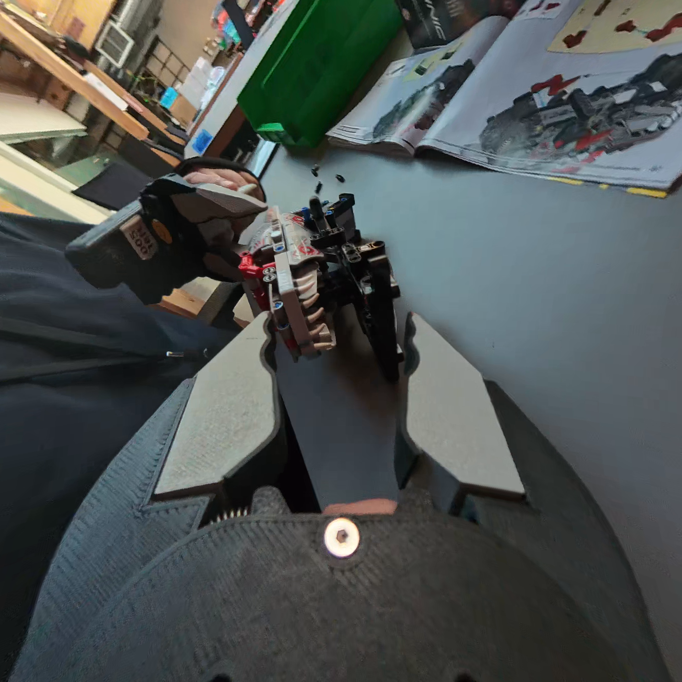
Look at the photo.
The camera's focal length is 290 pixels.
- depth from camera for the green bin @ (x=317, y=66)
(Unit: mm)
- about 392 mm
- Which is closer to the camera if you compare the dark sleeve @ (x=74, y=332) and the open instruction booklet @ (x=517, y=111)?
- the open instruction booklet
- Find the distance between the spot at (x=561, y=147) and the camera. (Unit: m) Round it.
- about 0.17 m
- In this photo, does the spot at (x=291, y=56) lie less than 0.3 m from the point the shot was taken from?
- no
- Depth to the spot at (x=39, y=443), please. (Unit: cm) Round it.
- about 21 cm
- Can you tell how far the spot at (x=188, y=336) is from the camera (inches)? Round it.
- about 14 in
